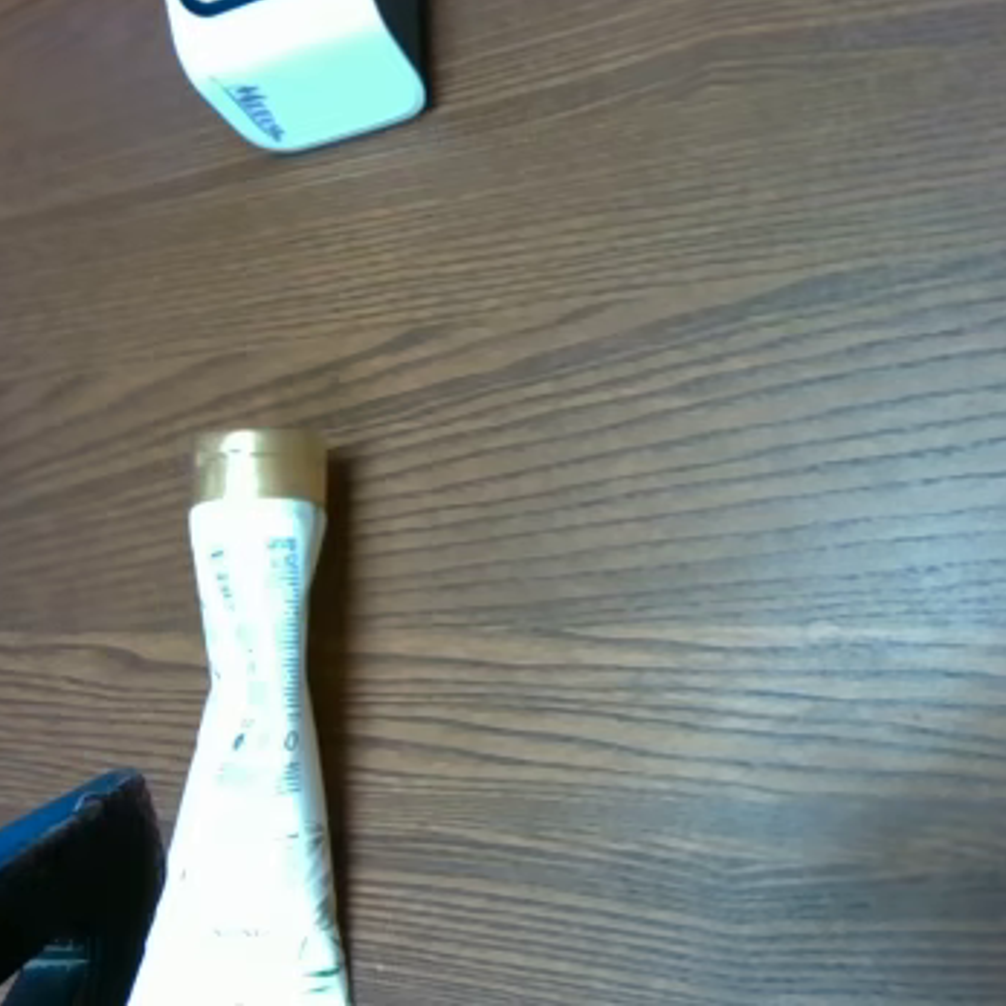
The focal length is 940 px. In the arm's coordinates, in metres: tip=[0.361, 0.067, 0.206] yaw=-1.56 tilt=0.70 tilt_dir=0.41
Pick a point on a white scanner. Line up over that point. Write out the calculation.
White scanner: pixel (300, 44)
Where the gripper would land: (826, 728)
Offset right in the image ≈ -0.179 m
Offset up in the image ≈ 0.249 m
Image right, in the arm's axes = (cos(yaw), sin(yaw)) = (cos(-1.56), sin(-1.56)) = (0.011, -1.000)
Image up, in the arm's axes = (-sin(yaw), cos(yaw)) = (1.000, 0.011)
Move = offset right × image right + offset up × image up = -0.179 × (0.011, -1.000) + 0.249 × (1.000, 0.011) = (0.247, 0.182) m
New position = tip + move = (0.361, 0.067) + (0.247, 0.182) = (0.608, 0.249) m
Distance to move = √(0.247² + 0.182²) = 0.307 m
Lined up to begin with (within 0.02 m)? 0.307 ≥ 0.02, so no
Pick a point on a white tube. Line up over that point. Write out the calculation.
White tube: pixel (247, 934)
Where the gripper would land: (826, 728)
Offset right in the image ≈ -0.187 m
Offset up in the image ≈ -0.069 m
Image right, in the arm's axes = (cos(yaw), sin(yaw)) = (cos(-1.56), sin(-1.56)) = (0.011, -1.000)
Image up, in the arm's axes = (-sin(yaw), cos(yaw)) = (1.000, 0.011)
Move = offset right × image right + offset up × image up = -0.187 × (0.011, -1.000) + (-0.069) × (1.000, 0.011) = (-0.071, 0.186) m
New position = tip + move = (0.361, 0.067) + (-0.071, 0.186) = (0.290, 0.253) m
Distance to move = √((-0.071)² + 0.186²) = 0.199 m
Lined up to begin with (within 0.02 m)? 0.199 ≥ 0.02, so no
